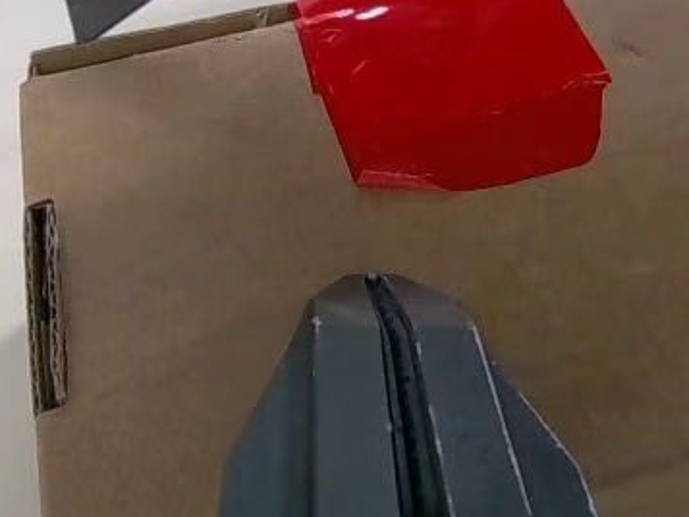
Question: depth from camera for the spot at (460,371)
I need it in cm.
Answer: Depth: 7.0 centimeters.

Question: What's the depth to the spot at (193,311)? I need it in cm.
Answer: 10.8 centimeters from the camera.

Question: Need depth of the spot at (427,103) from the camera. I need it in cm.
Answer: Close to 12.1 centimeters.

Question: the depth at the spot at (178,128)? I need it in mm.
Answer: The depth is 126 millimeters.

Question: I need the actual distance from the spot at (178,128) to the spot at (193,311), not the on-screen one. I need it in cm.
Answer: 3.5 centimeters or so.

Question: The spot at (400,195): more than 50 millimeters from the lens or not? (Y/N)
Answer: Y

